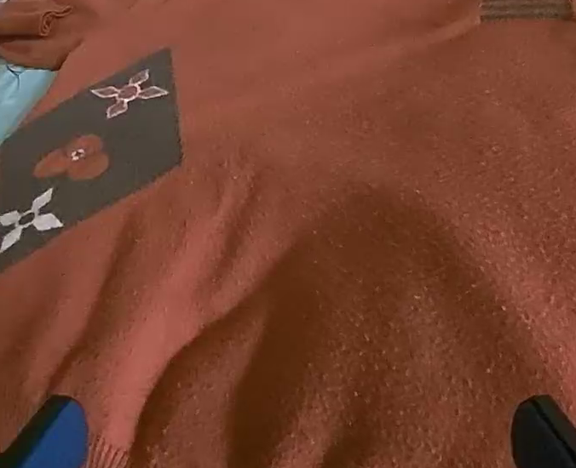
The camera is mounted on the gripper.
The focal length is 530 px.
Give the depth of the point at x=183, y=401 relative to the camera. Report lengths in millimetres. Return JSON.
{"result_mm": 199}
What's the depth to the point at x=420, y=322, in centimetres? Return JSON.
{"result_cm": 18.2}
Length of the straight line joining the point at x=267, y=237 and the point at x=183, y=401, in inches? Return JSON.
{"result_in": 3.2}
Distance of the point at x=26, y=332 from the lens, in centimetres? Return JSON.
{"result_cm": 23.3}
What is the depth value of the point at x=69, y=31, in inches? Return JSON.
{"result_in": 17.9}
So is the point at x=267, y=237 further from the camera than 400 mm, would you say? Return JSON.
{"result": false}
